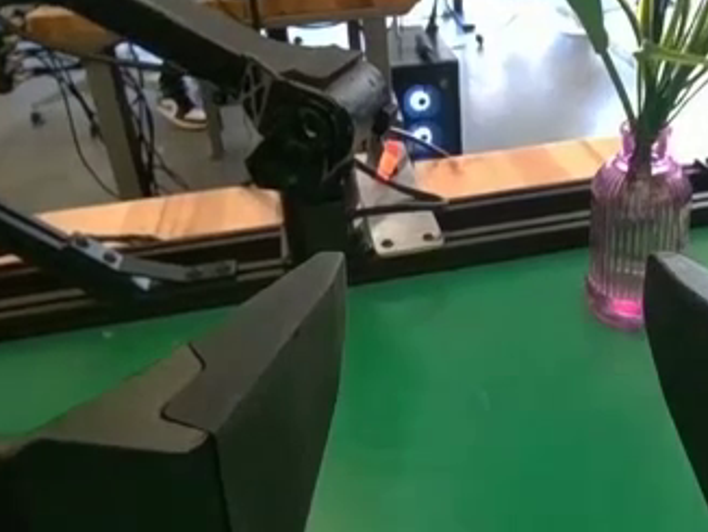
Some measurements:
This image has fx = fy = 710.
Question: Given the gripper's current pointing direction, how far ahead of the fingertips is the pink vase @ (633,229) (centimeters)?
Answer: 29.3 centimeters

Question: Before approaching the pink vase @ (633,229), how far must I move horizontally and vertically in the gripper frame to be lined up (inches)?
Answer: right 4.0 inches / down 5.1 inches

